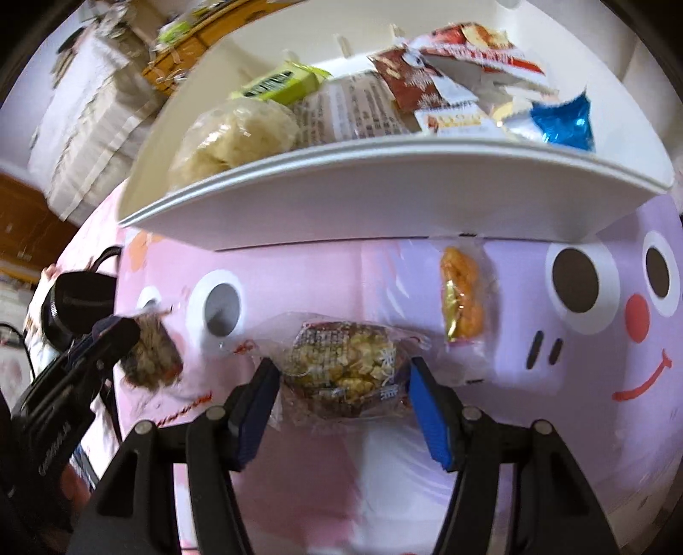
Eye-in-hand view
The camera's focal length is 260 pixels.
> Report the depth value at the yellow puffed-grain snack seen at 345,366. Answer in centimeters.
Its depth is about 10.1 cm.
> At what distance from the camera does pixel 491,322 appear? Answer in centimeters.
The camera is 12.3 cm from pixel 491,322.
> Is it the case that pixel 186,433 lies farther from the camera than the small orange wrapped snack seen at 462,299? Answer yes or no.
No
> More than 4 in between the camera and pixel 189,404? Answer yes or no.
Yes
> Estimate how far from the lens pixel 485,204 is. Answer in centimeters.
Roughly 9.8 cm.
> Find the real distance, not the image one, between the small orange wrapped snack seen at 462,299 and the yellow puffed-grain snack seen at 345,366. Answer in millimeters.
About 63 mm apart.
